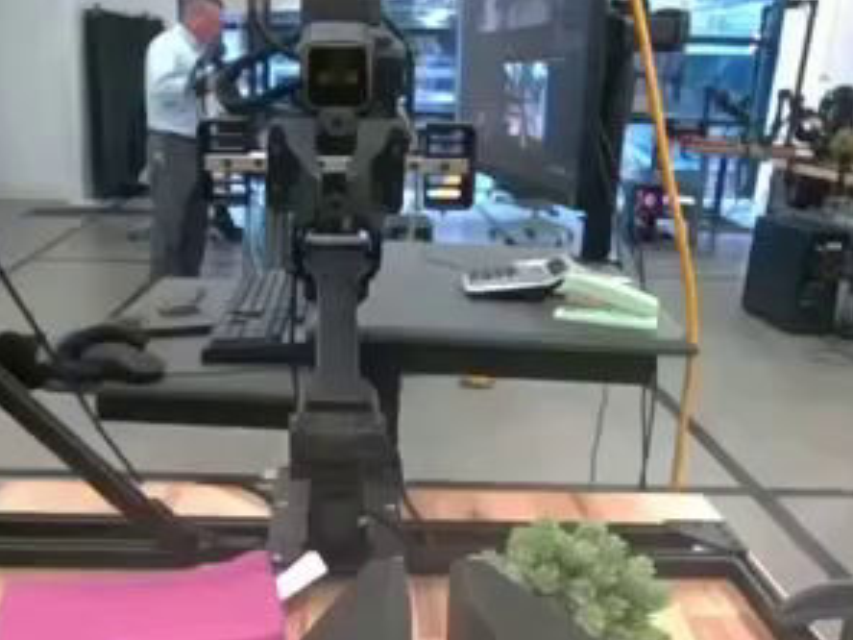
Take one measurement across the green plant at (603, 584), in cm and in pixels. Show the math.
Real size: about 10.3 cm
Edges: (525, 528), (656, 622)
Size in the image = sqrt((656 - 525)^2 + (622 - 528)^2) = 161 px
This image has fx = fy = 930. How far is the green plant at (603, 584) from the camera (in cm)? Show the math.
Depth = focal length * real size / size in the image = 930 * 10.3 / 161 = 59.5 cm
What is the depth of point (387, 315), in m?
1.124
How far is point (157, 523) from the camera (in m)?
0.833
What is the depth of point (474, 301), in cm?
119.2
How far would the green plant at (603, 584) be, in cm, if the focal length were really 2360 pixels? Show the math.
Depth = focal length * real size / size in the image = 2360 * 10.3 / 161 = 151.0 cm
